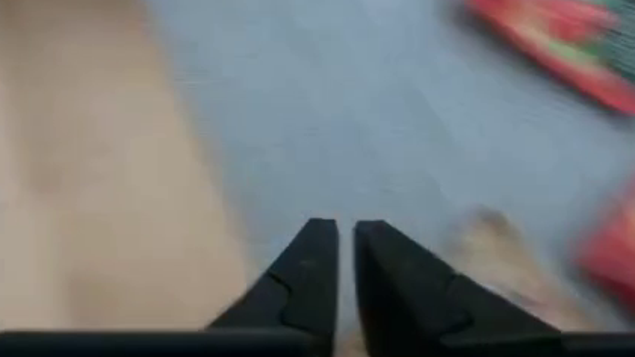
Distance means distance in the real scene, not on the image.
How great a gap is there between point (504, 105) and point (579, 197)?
3.5 cm

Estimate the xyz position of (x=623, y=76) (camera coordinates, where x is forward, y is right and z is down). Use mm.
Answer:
(161, 100, -34)

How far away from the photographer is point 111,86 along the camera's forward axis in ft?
0.475

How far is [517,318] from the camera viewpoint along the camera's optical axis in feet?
0.208

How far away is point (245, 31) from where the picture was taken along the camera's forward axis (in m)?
0.156

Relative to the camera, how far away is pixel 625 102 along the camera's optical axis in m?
0.157

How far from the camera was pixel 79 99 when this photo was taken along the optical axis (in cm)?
14.2

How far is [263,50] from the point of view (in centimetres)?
15.5

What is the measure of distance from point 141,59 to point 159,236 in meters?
0.057

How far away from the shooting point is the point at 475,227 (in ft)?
0.464

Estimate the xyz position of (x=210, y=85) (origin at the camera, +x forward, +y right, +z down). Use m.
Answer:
(0.148, -0.033, -0.029)

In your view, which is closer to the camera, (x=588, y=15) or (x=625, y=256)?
(x=625, y=256)

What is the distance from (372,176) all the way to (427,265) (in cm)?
6.5

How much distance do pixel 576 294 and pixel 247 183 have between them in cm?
9.5

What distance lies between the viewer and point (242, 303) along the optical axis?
0.067m

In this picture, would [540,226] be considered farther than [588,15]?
No

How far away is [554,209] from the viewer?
146 millimetres

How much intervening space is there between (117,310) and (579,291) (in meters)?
0.123

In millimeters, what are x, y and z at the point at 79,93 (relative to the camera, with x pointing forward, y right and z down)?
(143, -72, -26)

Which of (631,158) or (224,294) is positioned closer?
(224,294)

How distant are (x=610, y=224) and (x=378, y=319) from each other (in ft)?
0.302
